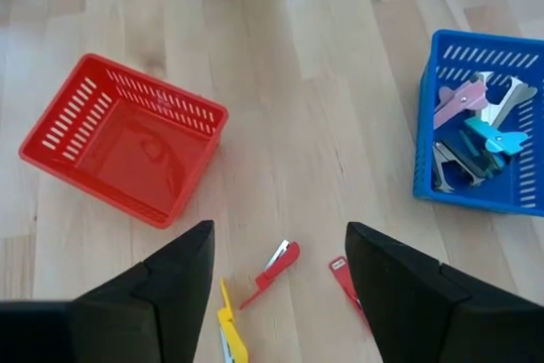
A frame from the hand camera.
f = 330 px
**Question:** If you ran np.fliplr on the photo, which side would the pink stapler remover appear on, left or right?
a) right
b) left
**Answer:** b) left

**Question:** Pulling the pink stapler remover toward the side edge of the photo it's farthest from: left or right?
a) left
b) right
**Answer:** a) left

